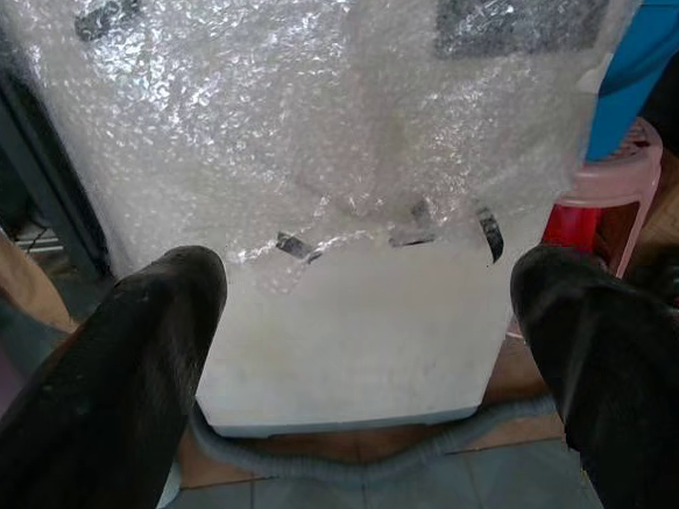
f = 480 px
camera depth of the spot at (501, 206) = 43.4 centimetres
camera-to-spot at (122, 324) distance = 6.7 centimetres
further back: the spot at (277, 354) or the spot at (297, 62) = the spot at (277, 354)
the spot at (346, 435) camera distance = 86.4 centimetres
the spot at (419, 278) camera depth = 52.5 centimetres
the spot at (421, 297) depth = 55.4 centimetres
